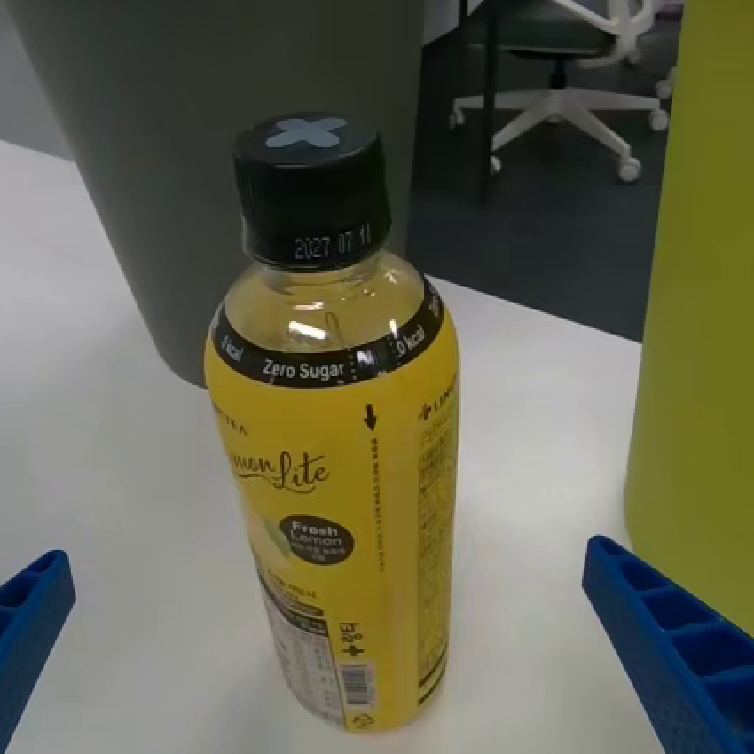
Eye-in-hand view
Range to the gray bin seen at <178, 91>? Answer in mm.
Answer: 267 mm or so.
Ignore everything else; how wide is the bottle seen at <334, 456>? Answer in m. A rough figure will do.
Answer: Best guess: 0.06 m.
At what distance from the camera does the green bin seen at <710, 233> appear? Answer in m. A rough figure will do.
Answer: Its depth is about 0.19 m.
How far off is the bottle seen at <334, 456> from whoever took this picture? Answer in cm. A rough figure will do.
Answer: 15 cm or so.
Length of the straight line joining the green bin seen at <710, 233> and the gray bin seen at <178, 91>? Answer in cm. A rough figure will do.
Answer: My estimate is 19 cm.
